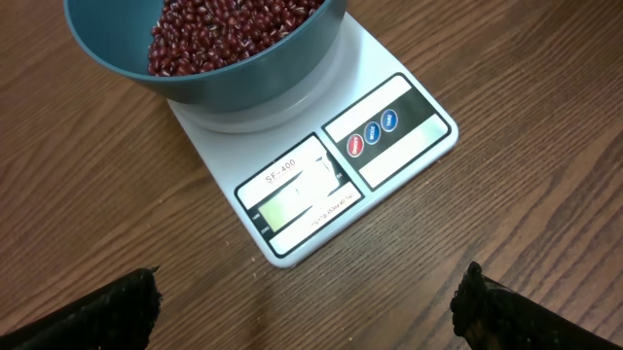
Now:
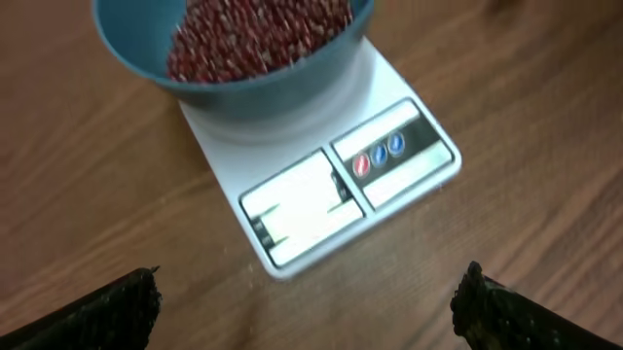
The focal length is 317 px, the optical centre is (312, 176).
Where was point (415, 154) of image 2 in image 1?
[410, 129]
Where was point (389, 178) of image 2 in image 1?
[385, 156]
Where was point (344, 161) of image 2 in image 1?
[337, 144]
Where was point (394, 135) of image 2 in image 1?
[387, 112]
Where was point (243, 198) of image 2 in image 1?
[239, 191]
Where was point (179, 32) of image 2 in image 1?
[159, 28]
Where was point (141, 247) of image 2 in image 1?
[144, 248]
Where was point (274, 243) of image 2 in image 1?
[274, 232]
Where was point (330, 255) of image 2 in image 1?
[332, 239]
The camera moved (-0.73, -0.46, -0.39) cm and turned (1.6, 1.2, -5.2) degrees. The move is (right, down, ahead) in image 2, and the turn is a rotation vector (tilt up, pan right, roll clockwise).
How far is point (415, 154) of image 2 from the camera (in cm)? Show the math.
In image 1: (410, 129)
Lens distortion: small
Corrected for the turn = (410, 129) rotated by (-1.6, -1.2, 5.2) degrees = (406, 147)
Disparity in x = 406 - 415 = -9 px, too small to triangulate
Estimated depth ≈ 21.5 cm
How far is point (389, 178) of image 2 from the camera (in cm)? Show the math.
In image 1: (385, 156)
Lens distortion: small
Corrected for the turn = (385, 156) rotated by (-1.6, -1.2, 5.2) degrees = (379, 171)
Disparity in x = 379 - 389 = -10 px
Pixels from centre = 379 - 312 = 67 px
Depth = (focal length × move right - pixels from centre × move ahead) / disparity = (317 × (-0.73) - 67 × (-0.39)) / (-10) = (-231.41 - (-26.13)) / (-10) = -205.28 / (-10) = 20.5 cm
